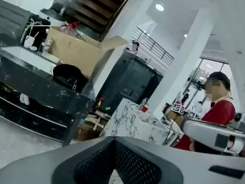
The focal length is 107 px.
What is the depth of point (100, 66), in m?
1.423
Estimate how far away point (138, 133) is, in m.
0.831
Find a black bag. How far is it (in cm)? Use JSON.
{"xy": [68, 75], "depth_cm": 61.6}
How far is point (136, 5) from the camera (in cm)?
139.8
